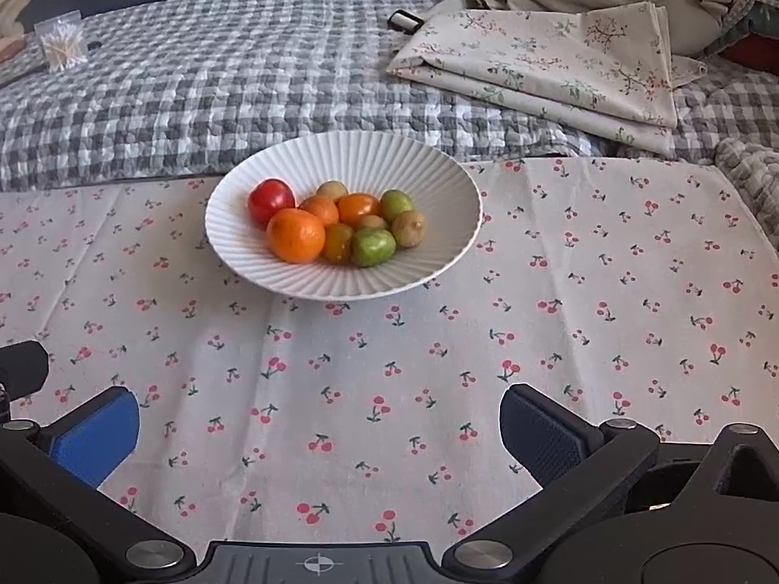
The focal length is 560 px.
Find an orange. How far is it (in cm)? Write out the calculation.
Location: (296, 233)
Endpoints: (267, 236), (325, 236)
Size in the image = 325 - 267 = 58 px
Physical size ≈ 4.2 cm
Distance = focal length * physical size / size in the image = 560 * 4.2 / 58 = 40.6 cm
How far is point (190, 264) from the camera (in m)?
0.461
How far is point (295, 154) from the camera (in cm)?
50.6
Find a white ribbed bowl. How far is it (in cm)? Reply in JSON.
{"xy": [371, 161], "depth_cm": 50.0}
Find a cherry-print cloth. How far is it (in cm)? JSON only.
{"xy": [626, 287], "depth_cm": 38.0}
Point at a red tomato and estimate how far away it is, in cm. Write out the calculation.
Location: (271, 195)
Endpoints: (250, 214), (288, 187)
Size in the image = sqrt((288 - 250)^2 + (214 - 187)^2) = 47 px
Physical size ≈ 3.7 cm
Distance = focal length * physical size / size in the image = 560 * 3.7 / 47 = 44.1 cm
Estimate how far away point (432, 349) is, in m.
0.369
